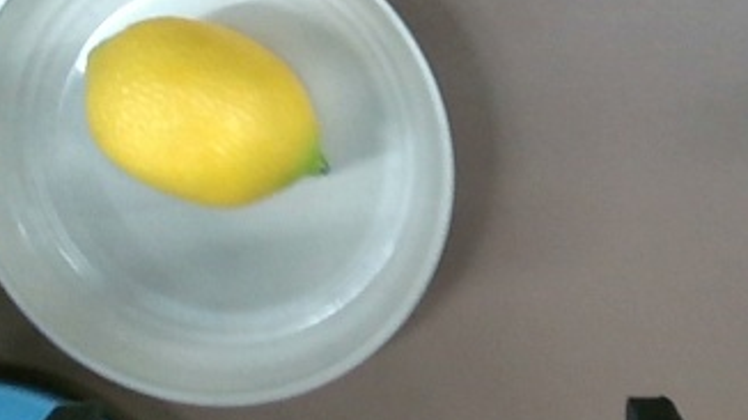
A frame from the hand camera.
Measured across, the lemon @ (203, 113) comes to 7.2 cm.
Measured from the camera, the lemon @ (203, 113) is 30.1 cm away.
